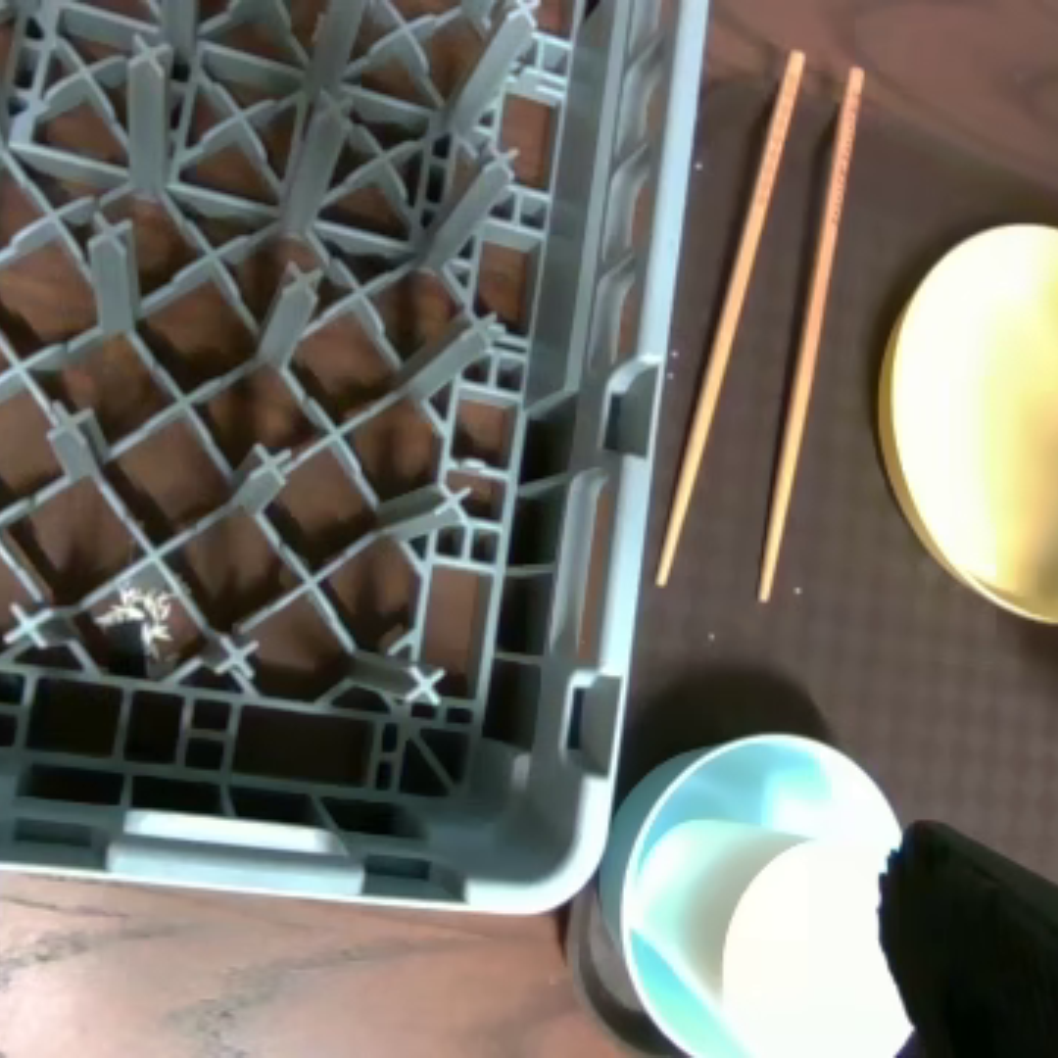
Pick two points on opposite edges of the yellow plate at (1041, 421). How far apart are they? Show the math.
Physical size ≈ 18.2 cm
Edge pixels: (1041, 227), (1041, 618)
Size in pixels = 618 − 227 = 391 px
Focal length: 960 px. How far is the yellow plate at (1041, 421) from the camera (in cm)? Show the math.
Distance from the camera = focal length × physical size / size in pixels = 960 × 18.2 / 391 = 44.7 cm
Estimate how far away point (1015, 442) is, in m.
0.445
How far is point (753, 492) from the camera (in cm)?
40.7
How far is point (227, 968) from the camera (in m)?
0.335
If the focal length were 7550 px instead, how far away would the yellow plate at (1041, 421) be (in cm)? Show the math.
Distance from the camera = focal length × physical size / size in pixels = 7550 × 18.2 / 391 = 351.4 cm
